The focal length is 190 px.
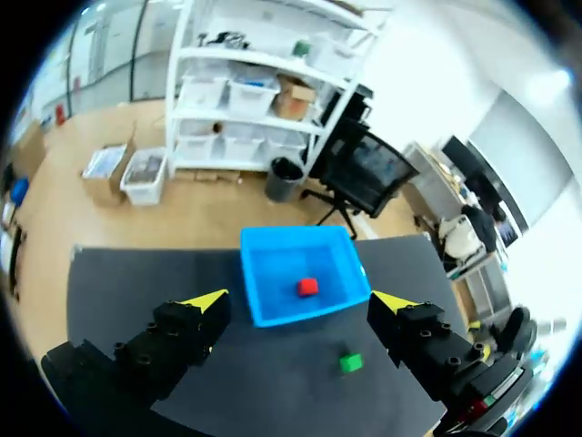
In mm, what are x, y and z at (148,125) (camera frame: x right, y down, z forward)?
(-1732, -1123, 1483)

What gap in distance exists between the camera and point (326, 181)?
1241mm

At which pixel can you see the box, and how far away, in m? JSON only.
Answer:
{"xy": [268, 305], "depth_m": 0.330}

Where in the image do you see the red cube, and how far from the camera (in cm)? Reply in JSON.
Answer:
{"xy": [308, 288], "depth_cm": 34.6}

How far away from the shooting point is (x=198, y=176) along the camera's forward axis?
4.271ft

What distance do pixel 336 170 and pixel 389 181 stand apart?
0.342 metres

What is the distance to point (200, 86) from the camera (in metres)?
0.811

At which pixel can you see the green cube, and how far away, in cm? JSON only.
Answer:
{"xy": [351, 362], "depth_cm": 28.2}

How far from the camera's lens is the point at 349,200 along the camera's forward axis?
124.7cm

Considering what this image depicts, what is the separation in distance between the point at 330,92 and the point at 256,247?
1.629 meters

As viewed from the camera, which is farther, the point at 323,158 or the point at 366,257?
the point at 323,158

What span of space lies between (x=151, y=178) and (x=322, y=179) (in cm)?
119.2

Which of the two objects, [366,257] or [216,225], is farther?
[216,225]

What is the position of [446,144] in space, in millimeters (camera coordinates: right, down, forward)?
(2178, -1164, 2050)

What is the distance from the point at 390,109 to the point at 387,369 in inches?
92.04

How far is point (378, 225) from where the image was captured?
184.7 cm

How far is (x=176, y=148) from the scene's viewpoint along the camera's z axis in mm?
1160

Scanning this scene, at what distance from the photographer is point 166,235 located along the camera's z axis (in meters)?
1.010

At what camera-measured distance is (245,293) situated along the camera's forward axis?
0.328m

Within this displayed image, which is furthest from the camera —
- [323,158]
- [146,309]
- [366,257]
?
[323,158]
